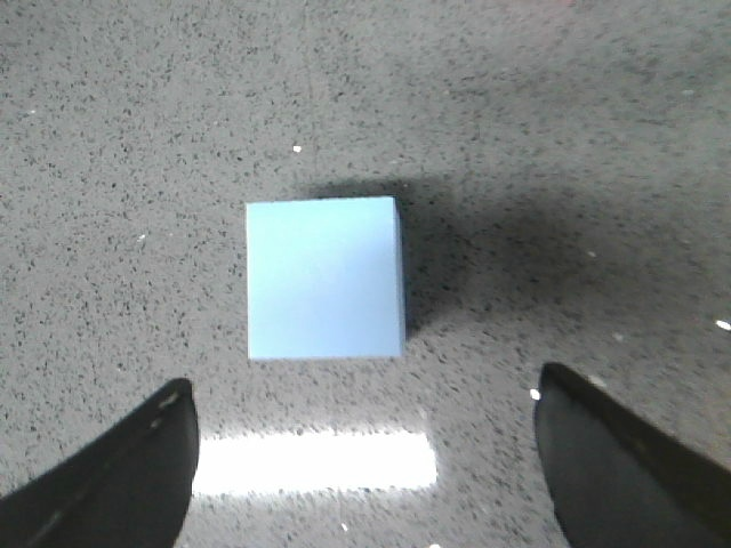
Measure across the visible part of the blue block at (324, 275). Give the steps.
Real size ≈ 6.1 cm
Edges: (322, 199), (327, 356)
Size in the image = sqrt((327 - 322)^2 + (356 - 199)^2) = 157 px
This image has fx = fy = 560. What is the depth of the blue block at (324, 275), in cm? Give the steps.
Distance from the camera = focal length * real size / size in the image = 560 * 6.1 / 157 = 21.8 cm
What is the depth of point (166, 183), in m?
0.29
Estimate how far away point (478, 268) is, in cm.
27.0
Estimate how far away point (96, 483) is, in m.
0.08
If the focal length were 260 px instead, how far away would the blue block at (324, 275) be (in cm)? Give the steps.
Distance from the camera = focal length * real size / size in the image = 260 * 6.1 / 157 = 10.1 cm
